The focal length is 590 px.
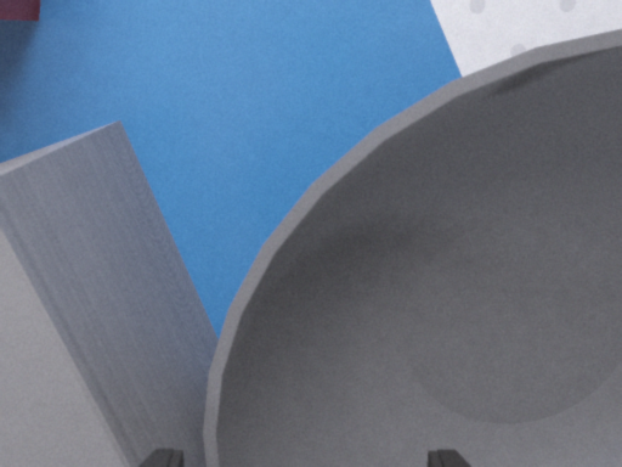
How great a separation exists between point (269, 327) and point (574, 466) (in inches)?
5.10

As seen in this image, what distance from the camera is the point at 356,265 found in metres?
0.18

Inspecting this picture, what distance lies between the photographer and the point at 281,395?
0.17 meters

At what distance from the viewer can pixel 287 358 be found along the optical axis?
0.17m

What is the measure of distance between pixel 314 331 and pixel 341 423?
37 millimetres

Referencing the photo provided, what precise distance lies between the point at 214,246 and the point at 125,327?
0.06m

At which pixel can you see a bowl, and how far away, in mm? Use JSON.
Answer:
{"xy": [444, 286], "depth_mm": 194}

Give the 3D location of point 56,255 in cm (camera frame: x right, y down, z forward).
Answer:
(-5.2, 0.5, 12.0)

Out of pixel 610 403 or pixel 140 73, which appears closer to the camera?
pixel 140 73

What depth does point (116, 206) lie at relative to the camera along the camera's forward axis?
0.16 metres

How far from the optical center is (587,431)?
209mm

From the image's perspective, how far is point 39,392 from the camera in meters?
0.12

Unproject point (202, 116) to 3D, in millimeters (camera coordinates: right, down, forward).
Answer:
(-33, -36, 180)

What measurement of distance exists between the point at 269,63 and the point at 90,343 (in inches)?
3.78

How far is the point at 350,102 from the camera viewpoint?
0.18 meters

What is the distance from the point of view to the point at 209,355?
19.0cm

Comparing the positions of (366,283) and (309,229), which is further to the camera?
(366,283)
